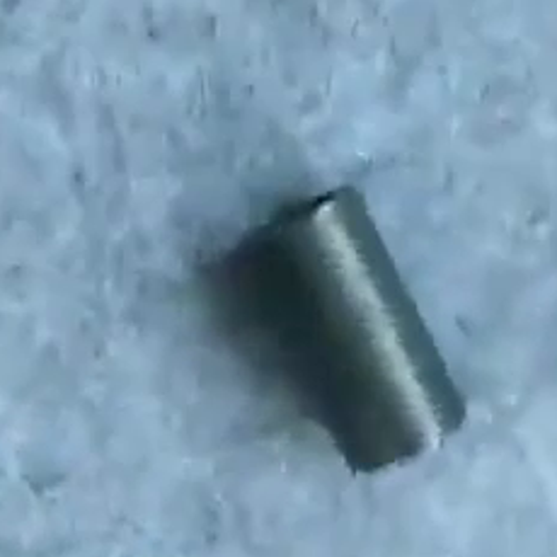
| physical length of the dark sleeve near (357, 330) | 37 mm |
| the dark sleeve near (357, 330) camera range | 146 mm |
